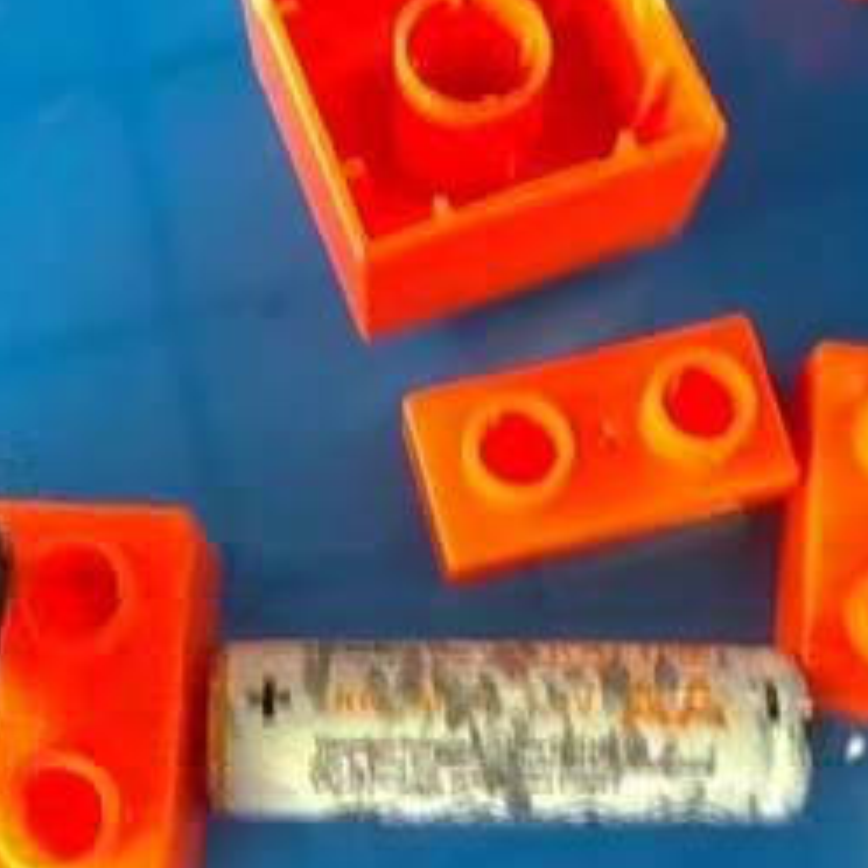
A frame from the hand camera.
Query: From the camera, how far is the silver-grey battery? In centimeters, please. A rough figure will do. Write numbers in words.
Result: Eleven centimetres
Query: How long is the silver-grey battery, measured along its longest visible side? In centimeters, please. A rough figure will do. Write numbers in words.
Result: Five centimetres
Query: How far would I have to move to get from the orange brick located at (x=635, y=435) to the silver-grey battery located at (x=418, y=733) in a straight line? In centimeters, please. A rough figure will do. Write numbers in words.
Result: Three centimetres
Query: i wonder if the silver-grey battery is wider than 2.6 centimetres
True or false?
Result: False
